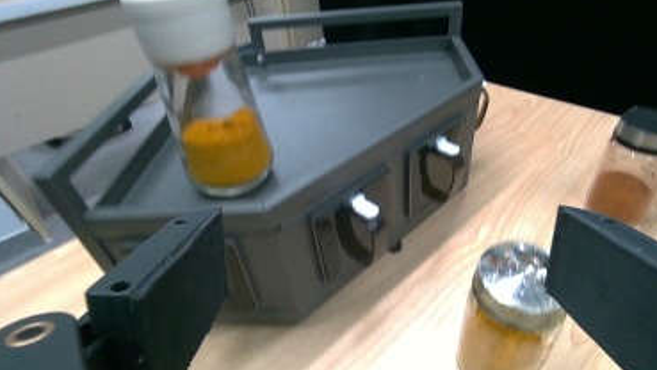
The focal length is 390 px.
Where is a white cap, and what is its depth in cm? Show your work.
Location: (180, 20)
Edges: (134, 27), (232, 27)
Apparent span = 232 - 134 = 98 px
Real span ≈ 5.3 cm
Distance = focal length · real span / apparent span = 390 · 5.3 / 98 = 21.1 cm
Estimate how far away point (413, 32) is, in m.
1.335
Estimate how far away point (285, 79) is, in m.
0.453
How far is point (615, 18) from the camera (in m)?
0.668
